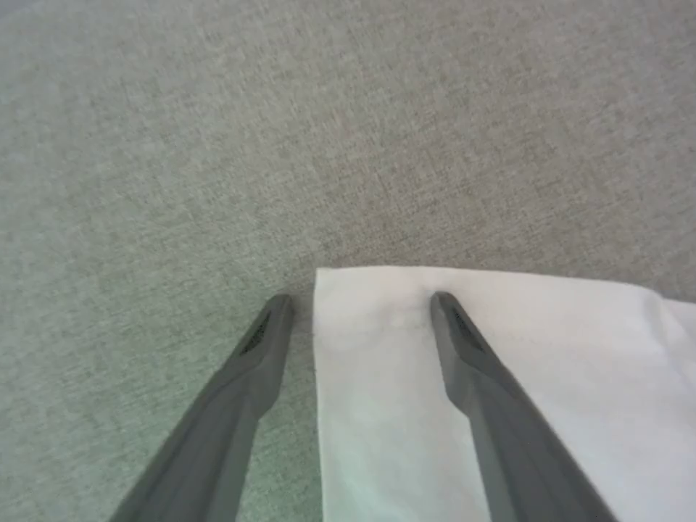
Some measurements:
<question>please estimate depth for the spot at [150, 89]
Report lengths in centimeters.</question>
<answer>About 10.3 cm.</answer>
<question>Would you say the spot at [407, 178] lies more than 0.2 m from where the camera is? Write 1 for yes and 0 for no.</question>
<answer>0</answer>
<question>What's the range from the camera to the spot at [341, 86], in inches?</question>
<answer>Somewhere near 4.0 in.</answer>
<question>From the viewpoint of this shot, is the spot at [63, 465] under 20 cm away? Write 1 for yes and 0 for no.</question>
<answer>1</answer>
